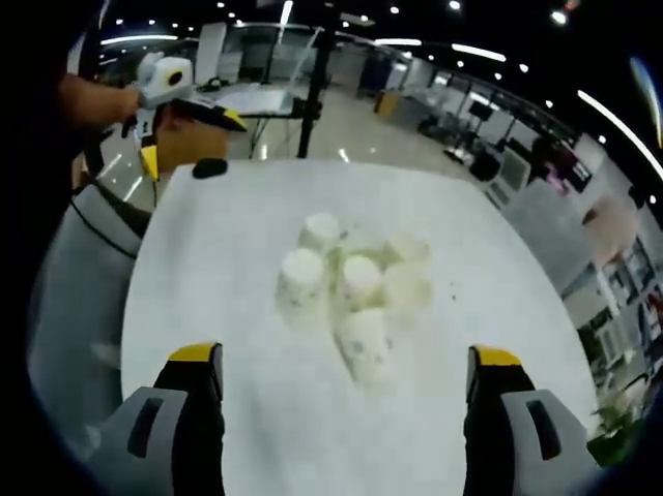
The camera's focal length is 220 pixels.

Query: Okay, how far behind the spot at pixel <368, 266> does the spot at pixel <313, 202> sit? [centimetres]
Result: 19.7 centimeters.
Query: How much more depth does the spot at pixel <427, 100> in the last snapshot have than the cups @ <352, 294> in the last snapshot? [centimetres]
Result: 385.3 centimeters.
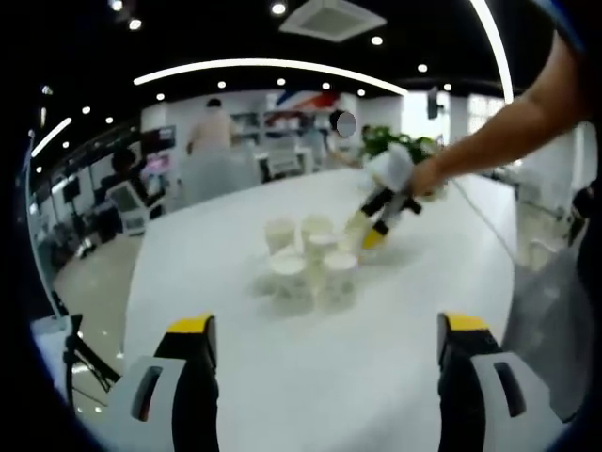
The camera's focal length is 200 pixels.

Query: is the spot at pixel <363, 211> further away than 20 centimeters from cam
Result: Yes.
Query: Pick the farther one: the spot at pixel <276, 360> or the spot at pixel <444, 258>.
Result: The spot at pixel <444, 258>.
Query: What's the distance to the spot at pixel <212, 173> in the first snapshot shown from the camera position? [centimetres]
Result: 45.7 centimeters.
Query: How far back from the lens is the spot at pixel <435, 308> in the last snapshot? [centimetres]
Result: 29.5 centimeters.
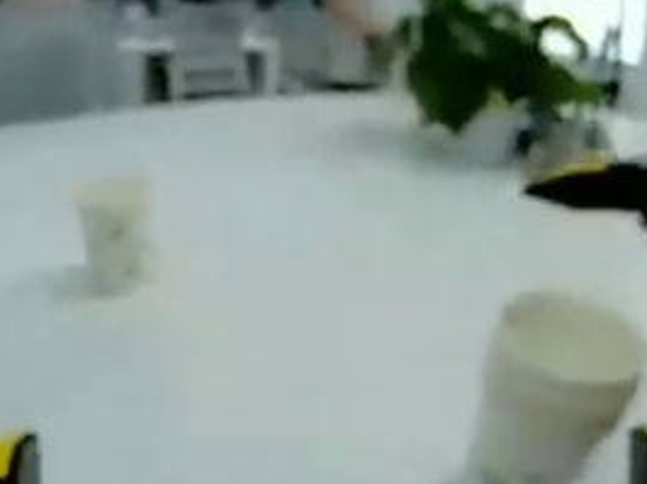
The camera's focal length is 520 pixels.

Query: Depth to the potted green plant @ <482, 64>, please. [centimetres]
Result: 73.4 centimeters.
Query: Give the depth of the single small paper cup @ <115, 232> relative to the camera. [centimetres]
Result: 38.5 centimeters.
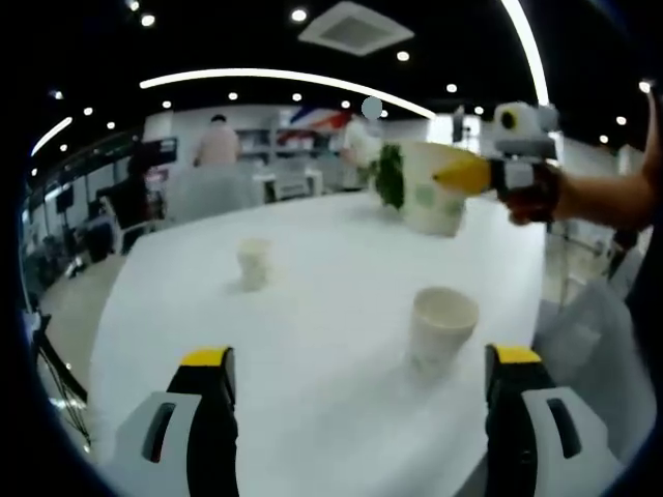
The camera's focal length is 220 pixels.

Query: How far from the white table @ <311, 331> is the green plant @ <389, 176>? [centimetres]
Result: 64.1 centimeters.
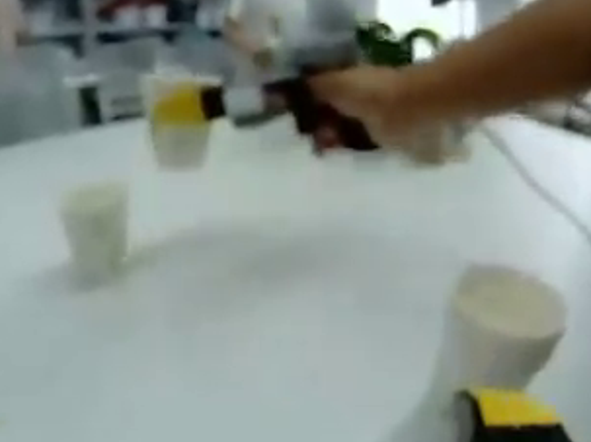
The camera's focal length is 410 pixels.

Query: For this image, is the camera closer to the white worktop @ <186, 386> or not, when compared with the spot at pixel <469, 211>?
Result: Yes.
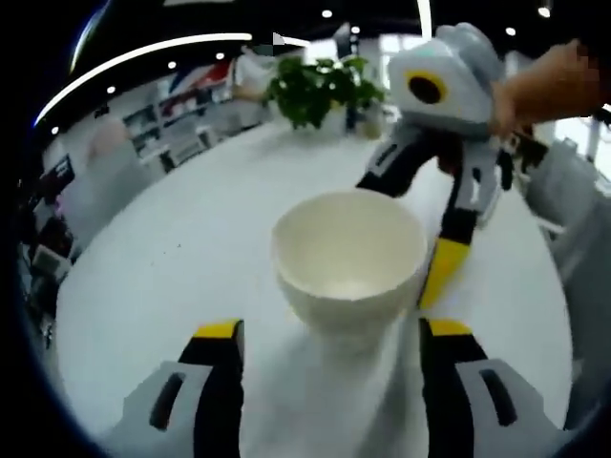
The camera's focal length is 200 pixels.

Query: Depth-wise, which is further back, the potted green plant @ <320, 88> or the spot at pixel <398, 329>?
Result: The potted green plant @ <320, 88>.
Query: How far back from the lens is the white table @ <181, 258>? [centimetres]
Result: 25.4 centimeters.
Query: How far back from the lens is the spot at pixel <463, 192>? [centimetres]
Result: 11.4 centimeters.
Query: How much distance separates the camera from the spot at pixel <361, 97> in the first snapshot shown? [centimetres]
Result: 479.5 centimeters.
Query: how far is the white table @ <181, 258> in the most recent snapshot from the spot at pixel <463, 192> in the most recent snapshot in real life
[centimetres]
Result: 35.0 centimeters.
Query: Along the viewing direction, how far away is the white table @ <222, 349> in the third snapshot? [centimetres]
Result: 35.9 centimeters.
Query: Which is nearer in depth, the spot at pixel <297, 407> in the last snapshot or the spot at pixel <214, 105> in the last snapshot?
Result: The spot at pixel <297, 407> in the last snapshot.
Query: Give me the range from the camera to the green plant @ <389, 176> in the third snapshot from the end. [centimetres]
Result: 76.9 centimeters.
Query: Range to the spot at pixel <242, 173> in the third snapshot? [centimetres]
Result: 71.5 centimeters.
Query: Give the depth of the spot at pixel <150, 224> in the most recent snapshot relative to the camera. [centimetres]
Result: 35.2 centimeters.
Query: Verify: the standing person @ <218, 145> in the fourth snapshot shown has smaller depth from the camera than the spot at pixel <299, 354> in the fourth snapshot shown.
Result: No.
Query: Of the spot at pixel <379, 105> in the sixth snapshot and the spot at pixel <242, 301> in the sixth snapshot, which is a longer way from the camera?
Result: The spot at pixel <379, 105> in the sixth snapshot.
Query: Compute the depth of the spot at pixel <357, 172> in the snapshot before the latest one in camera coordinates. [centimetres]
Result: 74.0 centimeters.
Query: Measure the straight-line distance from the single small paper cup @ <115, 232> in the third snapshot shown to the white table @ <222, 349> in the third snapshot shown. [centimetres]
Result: 12.6 centimeters.
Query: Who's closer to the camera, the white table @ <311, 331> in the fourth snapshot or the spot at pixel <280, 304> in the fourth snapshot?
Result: The white table @ <311, 331> in the fourth snapshot.
